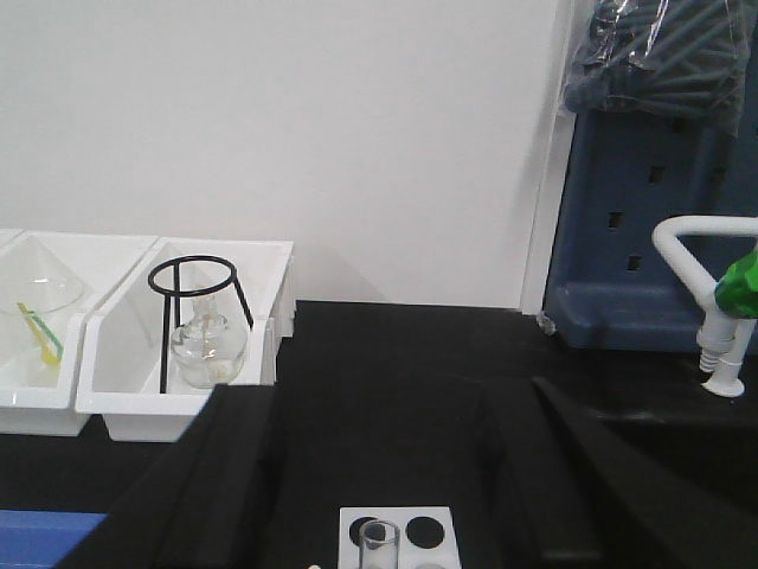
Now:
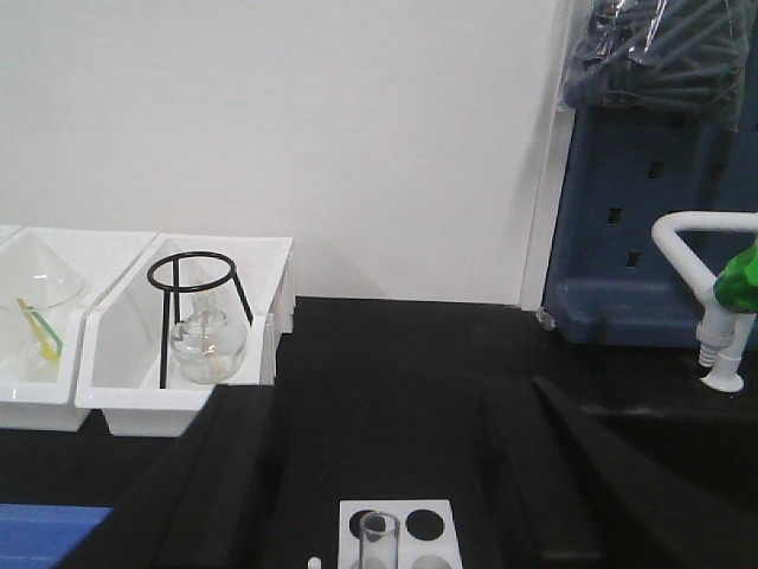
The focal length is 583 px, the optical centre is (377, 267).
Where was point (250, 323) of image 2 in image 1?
[250, 327]
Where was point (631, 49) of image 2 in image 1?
[632, 53]
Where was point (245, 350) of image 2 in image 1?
[246, 354]
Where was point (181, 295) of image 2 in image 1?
[182, 300]
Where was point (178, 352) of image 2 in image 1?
[178, 357]
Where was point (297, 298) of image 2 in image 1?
[298, 302]
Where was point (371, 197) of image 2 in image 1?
[371, 201]
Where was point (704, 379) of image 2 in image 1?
[704, 385]
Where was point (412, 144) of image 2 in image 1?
[413, 148]
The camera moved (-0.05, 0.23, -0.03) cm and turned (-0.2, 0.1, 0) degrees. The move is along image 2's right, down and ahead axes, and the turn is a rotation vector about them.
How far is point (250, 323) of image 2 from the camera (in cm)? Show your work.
In image 1: (250, 327)
Lens distortion: small
Without the rotation = (250, 327) rotated by (0.2, -0.1, 0) degrees = (249, 325)
Parallax in y = 325 − 323 = 2 px, too small to triangulate
Estimated depth ≈ 60.6 cm
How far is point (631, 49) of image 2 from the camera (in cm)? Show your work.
In image 1: (632, 53)
Lens distortion: small
Without the rotation = (632, 53) rotated by (0.2, -0.1, 0) degrees = (631, 51)
Parallax in y = 51 − 49 = 2 px, too small to triangulate
Estimated depth ≈ 55.0 cm
